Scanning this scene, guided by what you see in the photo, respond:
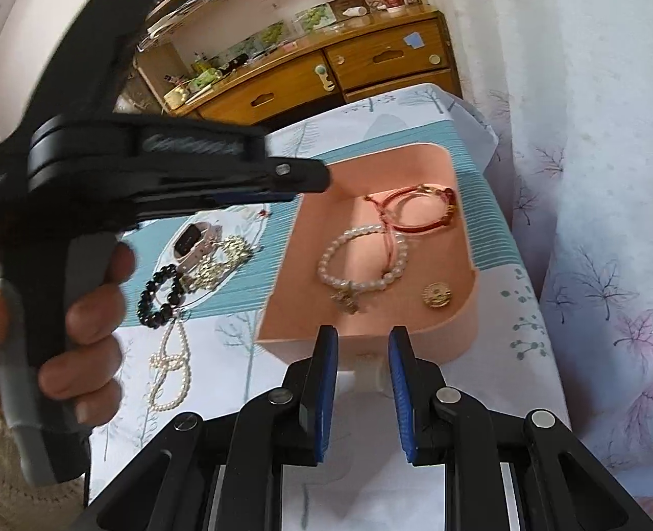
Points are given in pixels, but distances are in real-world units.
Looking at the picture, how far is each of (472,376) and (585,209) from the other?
0.718 feet

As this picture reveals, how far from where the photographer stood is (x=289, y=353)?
0.628 feet

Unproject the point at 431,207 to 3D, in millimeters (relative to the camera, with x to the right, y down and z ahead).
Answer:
(91, -50, 257)

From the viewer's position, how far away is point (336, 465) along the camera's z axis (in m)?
0.165

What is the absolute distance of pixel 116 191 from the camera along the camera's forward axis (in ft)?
0.283

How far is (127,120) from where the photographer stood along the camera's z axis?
0.229 ft

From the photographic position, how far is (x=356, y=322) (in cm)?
22.2

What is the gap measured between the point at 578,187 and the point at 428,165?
0.522 feet

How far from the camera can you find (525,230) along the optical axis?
509 mm

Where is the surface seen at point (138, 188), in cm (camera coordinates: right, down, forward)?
(-6.3, -2.5, 8.8)

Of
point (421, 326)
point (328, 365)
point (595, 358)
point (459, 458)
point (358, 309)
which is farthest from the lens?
point (595, 358)

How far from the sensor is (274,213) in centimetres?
35.9

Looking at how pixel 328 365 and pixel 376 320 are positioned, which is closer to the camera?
pixel 328 365

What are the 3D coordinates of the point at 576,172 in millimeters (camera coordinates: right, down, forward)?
(238, -90, 219)

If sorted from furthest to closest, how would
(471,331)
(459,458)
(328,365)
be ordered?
(471,331) > (328,365) > (459,458)

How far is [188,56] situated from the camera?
1.246m

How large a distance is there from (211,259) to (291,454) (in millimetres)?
321

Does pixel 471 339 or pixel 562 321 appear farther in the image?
pixel 562 321

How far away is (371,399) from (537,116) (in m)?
0.438

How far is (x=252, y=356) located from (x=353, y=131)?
325mm

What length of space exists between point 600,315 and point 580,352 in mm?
91

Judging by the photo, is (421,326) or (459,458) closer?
(459,458)

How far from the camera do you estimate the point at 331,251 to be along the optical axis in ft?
0.884
